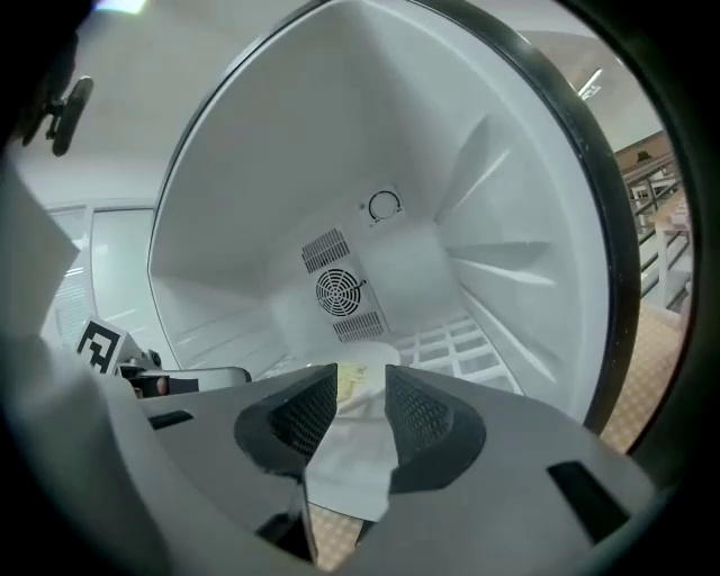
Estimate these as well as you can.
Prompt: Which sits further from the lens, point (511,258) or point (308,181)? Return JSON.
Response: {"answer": "point (308,181)"}

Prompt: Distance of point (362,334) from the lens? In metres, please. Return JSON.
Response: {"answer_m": 0.285}

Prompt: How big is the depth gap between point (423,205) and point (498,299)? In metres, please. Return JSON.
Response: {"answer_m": 0.125}

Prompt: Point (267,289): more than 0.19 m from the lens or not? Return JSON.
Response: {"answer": true}

